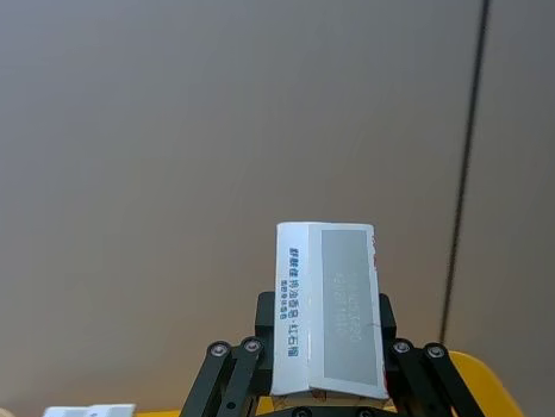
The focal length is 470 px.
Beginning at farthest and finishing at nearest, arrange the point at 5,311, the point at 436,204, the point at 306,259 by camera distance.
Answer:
the point at 5,311 > the point at 436,204 > the point at 306,259

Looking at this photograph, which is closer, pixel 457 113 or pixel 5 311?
pixel 457 113

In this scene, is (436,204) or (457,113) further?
(436,204)

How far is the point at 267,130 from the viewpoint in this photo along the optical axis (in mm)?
315

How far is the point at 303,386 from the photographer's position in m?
0.14

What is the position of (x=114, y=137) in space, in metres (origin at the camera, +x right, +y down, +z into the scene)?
(-0.108, -0.047, 0.317)

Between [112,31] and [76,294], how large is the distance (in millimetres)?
202

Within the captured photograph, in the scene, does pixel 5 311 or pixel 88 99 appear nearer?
pixel 88 99

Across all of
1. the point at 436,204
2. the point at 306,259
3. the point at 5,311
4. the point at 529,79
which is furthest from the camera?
the point at 5,311

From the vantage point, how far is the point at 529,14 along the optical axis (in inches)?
11.11

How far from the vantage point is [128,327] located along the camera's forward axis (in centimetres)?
38.4

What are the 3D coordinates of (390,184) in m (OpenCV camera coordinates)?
(0.080, -0.017, 0.331)

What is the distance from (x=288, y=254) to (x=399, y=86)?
18.8cm

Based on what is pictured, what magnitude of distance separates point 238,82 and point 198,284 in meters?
0.16

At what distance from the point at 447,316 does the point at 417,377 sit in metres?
0.27

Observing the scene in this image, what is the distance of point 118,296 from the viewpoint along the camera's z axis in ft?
1.22

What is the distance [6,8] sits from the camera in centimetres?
28.2

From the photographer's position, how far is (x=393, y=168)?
32.6 cm

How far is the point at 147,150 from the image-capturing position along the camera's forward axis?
1.052 feet

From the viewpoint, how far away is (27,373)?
405 millimetres

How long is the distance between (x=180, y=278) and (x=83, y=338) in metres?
0.10

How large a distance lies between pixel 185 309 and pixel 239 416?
0.835 ft

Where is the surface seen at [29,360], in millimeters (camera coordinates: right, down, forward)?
(-210, 129, 398)
